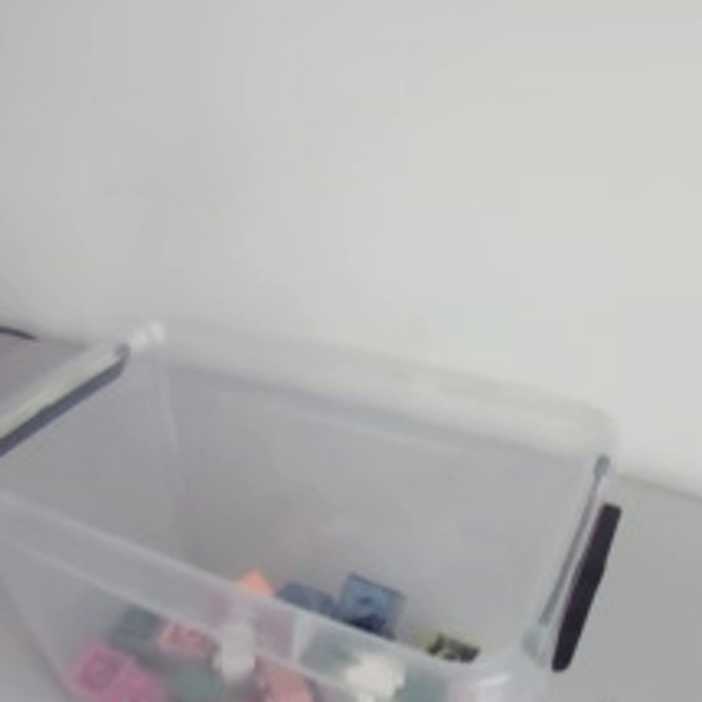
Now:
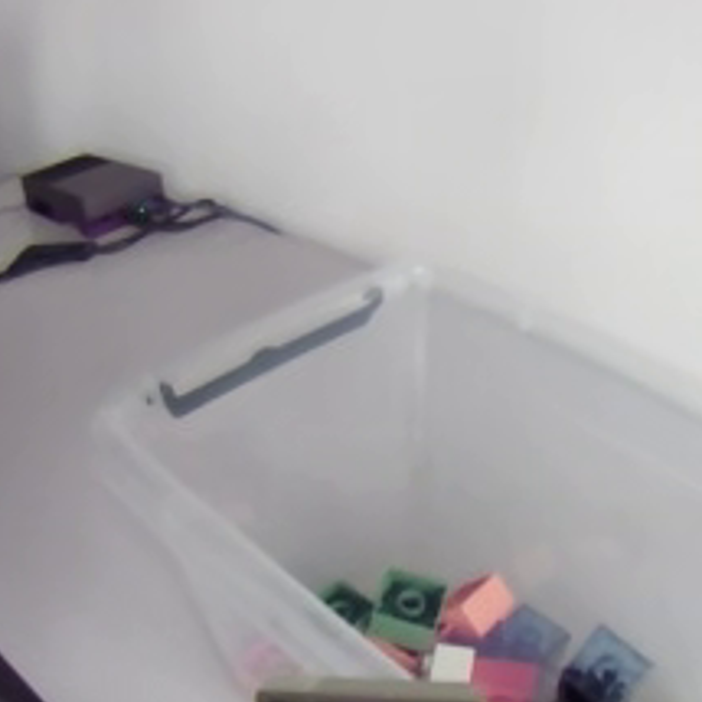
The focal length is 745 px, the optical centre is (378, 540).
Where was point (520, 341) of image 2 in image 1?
[240, 365]
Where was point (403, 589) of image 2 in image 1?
hidden
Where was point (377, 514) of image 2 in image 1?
[155, 536]
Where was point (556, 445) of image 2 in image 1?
[283, 441]
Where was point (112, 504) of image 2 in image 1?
out of view
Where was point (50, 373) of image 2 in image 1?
out of view
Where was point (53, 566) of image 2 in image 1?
out of view
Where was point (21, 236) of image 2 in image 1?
out of view
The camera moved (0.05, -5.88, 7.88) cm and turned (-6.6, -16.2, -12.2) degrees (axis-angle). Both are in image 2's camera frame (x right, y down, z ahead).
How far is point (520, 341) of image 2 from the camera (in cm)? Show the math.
In image 1: (240, 365)
Lens distortion: too large to triangulate
Depth by eye ≈ 31.5 cm
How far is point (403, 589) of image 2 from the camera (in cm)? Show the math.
In image 1: hidden, so can't triangulate
Depth by eye ≈ 37.5 cm
